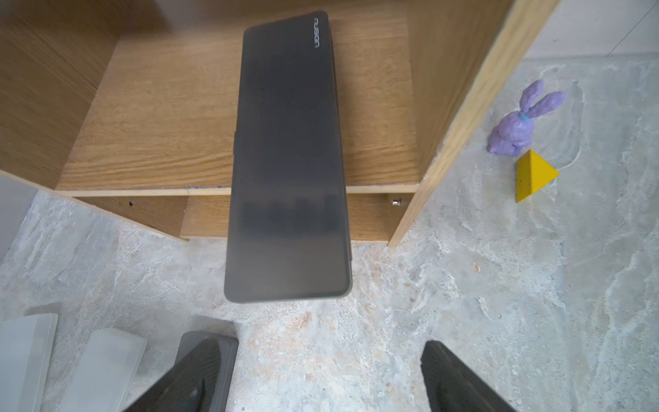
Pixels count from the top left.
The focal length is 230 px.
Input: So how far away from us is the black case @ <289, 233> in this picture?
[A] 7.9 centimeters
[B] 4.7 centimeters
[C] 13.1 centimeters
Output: C
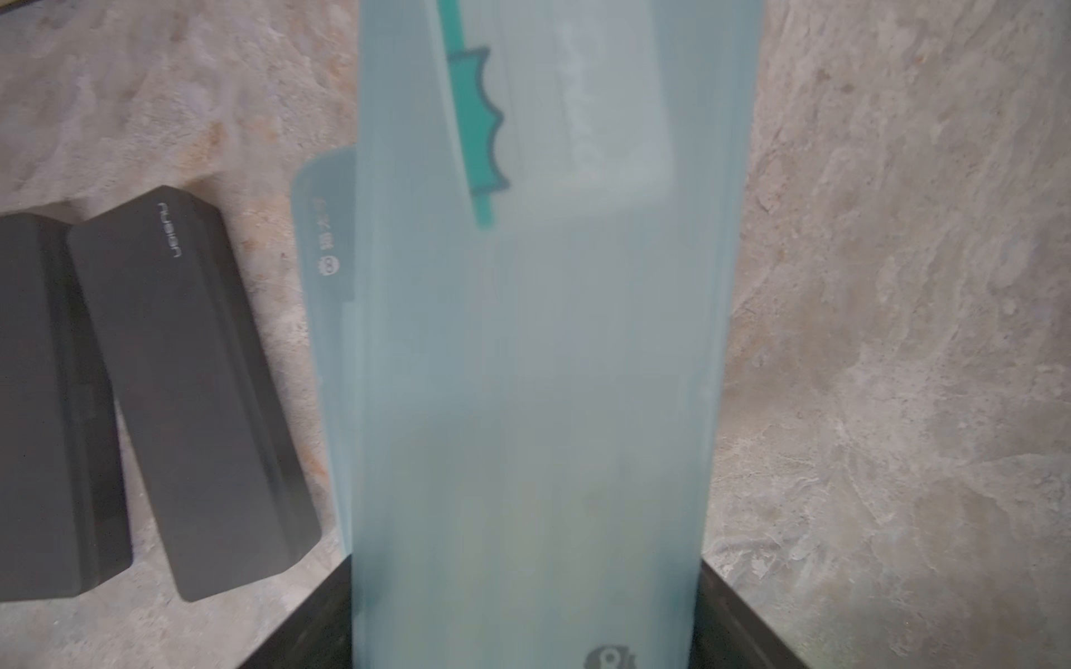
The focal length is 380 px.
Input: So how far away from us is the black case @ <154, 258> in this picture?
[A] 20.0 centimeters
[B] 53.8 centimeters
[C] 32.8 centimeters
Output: A
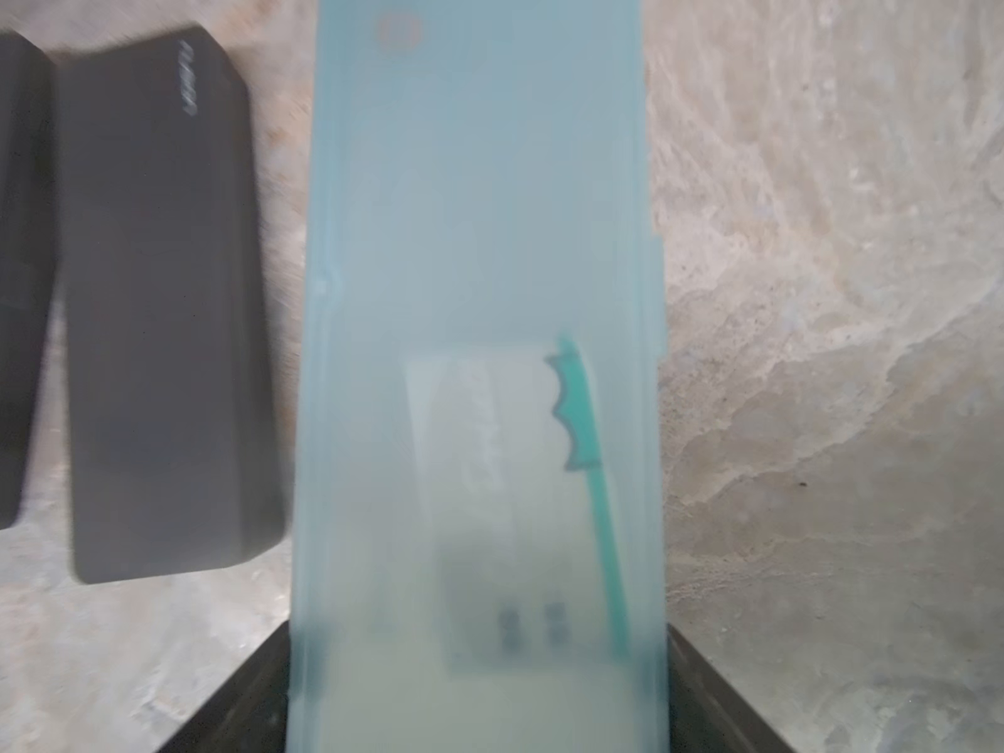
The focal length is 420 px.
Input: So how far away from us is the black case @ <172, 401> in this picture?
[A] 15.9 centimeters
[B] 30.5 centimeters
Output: A
